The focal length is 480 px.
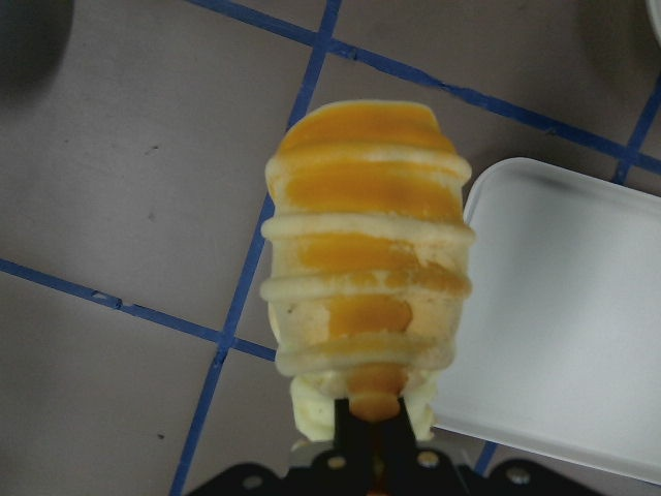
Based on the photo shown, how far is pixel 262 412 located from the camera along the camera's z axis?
0.401 metres

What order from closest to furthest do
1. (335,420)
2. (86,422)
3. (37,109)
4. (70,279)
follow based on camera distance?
(335,420)
(37,109)
(70,279)
(86,422)

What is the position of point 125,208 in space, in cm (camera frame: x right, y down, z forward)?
(-16.2, -2.8, 36.6)

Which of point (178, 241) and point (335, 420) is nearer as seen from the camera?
point (335, 420)

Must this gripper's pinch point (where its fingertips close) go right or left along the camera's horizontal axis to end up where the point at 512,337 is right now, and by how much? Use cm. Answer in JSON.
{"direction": "right", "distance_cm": 12.9}

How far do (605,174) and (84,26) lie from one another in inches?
15.46

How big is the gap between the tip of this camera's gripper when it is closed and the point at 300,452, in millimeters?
40

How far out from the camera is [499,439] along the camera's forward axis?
0.393 metres

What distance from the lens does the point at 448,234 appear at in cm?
14.8

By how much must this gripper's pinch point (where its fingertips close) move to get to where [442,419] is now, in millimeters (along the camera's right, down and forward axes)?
(76, 83, 234)

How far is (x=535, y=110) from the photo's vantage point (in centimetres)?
34.4

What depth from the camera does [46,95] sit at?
349mm

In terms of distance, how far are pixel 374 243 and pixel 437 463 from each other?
6.2 centimetres

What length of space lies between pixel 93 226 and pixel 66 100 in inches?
3.72

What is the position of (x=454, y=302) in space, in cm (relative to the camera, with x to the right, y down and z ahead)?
(3.8, 1.8, 15.4)

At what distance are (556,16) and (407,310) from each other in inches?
11.36

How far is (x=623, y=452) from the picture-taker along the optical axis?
0.401 metres

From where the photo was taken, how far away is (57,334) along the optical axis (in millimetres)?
390

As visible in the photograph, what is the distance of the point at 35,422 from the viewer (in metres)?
0.408

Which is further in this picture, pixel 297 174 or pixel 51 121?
pixel 51 121

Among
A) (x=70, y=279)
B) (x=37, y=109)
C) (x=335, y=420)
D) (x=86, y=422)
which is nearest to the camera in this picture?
(x=335, y=420)

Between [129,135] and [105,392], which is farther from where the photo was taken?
[105,392]

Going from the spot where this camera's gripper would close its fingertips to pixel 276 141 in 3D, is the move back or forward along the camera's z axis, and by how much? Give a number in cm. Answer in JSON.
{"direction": "forward", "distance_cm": 19.3}

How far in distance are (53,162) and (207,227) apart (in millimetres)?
125

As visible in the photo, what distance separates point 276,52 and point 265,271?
0.531 feet

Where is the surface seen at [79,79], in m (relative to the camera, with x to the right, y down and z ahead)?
(-0.187, -0.121, 0.346)

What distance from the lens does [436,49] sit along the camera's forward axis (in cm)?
33.6
